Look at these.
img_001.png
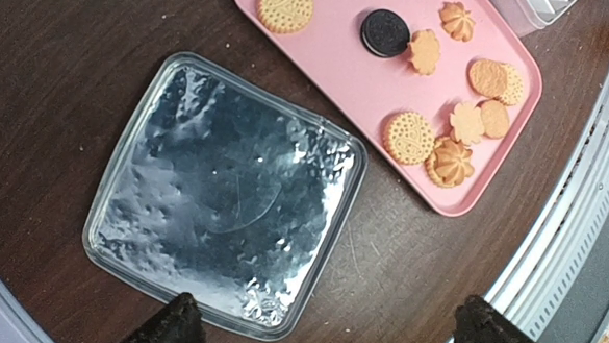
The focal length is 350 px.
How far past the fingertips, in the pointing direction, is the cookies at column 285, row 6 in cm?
23.8
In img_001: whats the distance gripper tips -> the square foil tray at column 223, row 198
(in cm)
18.8
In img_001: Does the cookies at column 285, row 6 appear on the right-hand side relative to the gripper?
no
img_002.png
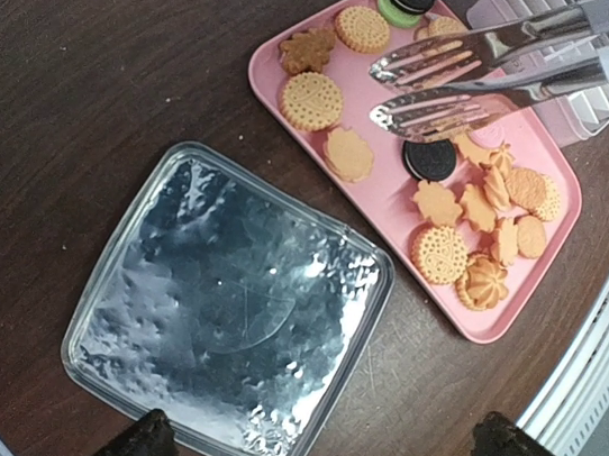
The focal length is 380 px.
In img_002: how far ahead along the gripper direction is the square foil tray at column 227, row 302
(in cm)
14.6
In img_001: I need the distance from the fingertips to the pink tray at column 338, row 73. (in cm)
23.1
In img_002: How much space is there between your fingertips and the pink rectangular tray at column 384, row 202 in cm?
21.3
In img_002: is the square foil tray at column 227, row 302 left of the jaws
yes
